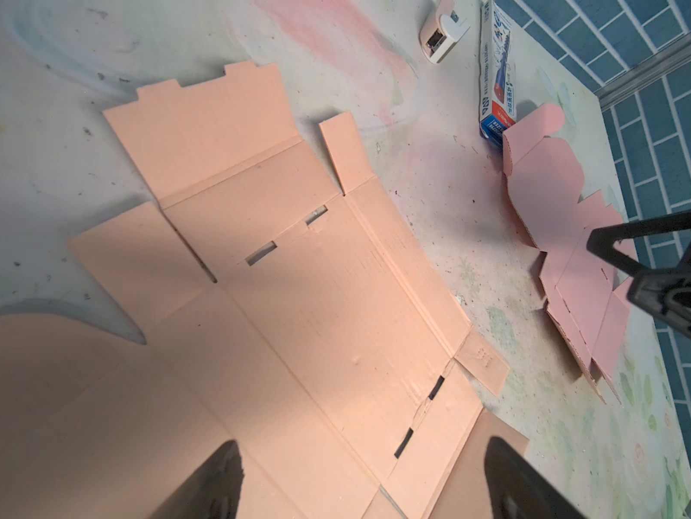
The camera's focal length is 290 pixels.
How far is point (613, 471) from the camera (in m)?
0.350
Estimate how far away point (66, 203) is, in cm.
12.9
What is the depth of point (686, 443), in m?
0.546
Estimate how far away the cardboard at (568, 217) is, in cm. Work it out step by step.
True size ≈ 32.7 cm
Opposite edges: (533, 110), (616, 361)
Size in the image = √((616 - 533)² + (361 - 110)²) = 264 px
Distance from the camera = focal length · true size / size in the image = 290 · 32.7 / 264 = 35.9 cm
